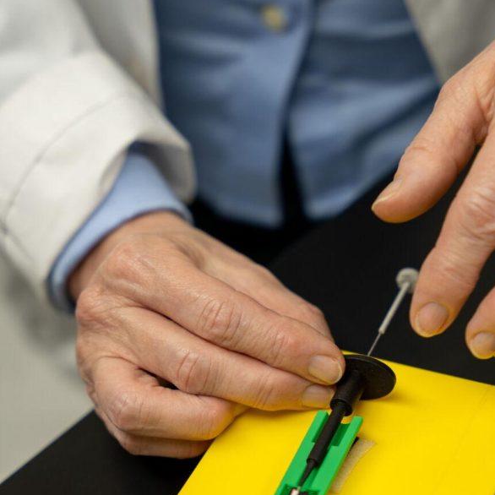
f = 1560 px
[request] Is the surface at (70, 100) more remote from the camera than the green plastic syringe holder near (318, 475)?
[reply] Yes.
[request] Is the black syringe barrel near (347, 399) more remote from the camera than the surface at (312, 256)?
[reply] No.
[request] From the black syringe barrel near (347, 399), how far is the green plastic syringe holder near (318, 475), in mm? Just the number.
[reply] 46
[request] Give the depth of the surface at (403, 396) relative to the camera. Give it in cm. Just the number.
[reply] 69.3
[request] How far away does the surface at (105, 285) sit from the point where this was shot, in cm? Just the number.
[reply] 76.8
